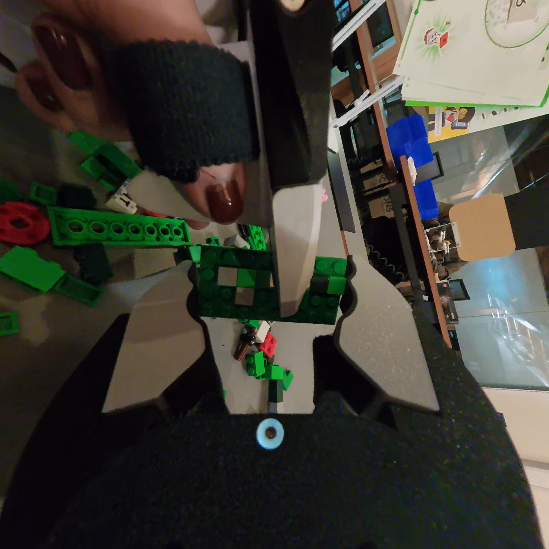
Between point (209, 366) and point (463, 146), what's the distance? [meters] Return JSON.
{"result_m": 4.288}
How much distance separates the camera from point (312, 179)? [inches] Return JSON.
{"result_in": 2.5}
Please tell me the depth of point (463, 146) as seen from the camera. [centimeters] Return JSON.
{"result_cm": 306.3}
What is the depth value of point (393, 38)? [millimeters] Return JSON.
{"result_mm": 2469}
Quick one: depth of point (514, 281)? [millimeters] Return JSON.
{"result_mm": 2833}
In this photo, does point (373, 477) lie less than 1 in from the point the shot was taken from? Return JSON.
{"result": false}
